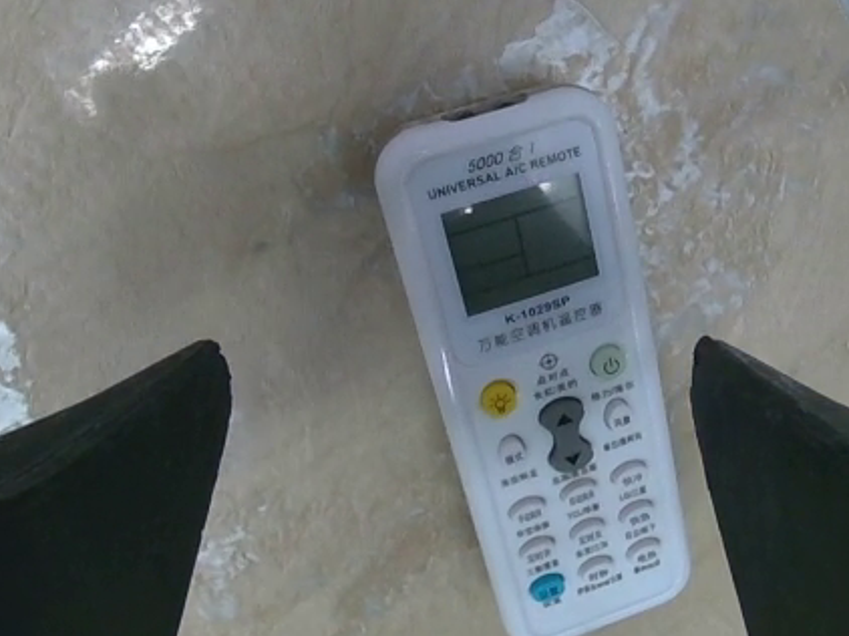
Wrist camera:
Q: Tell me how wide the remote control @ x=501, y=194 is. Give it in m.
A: 0.048 metres.
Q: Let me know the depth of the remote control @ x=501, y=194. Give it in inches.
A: 6.1 inches.
